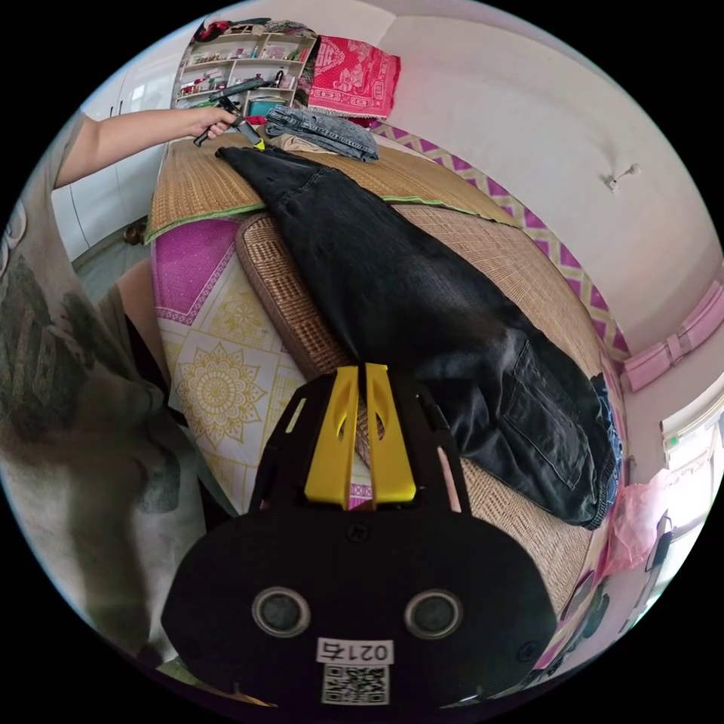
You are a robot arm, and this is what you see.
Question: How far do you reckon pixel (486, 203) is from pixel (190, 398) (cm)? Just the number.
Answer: 185.3

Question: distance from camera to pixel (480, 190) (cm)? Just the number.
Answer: 134.2

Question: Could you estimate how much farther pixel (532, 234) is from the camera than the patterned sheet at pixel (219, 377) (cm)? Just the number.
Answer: 107.7

